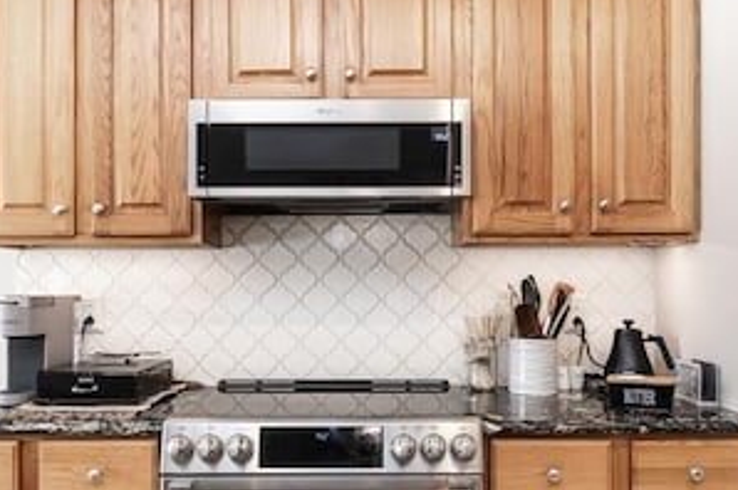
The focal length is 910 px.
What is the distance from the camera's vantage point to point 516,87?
276cm

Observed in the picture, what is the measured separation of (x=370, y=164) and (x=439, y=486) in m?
0.95

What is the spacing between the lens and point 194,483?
2289mm

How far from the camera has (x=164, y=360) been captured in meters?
3.06

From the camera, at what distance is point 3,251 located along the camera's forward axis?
3.21 metres

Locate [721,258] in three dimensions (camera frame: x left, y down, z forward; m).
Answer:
(-1.01, 0.04, 2.57)

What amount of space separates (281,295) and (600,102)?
1.23m

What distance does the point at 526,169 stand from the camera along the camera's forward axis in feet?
9.01

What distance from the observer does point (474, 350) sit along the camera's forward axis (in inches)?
118

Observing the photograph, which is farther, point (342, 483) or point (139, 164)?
point (139, 164)

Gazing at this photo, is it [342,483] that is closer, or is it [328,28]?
[342,483]

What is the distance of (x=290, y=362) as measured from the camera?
10.2 feet

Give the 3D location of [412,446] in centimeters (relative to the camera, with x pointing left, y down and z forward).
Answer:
(-11, 51, 227)

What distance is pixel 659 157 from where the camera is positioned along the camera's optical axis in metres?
2.72

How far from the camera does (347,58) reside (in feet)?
9.16

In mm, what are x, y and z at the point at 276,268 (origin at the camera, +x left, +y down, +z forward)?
(315, 85, 3144)

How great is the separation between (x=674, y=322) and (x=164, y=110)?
1.74 m

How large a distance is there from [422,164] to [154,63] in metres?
0.87

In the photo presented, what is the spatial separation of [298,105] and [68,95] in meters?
0.71

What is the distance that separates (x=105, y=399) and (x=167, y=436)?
41 cm
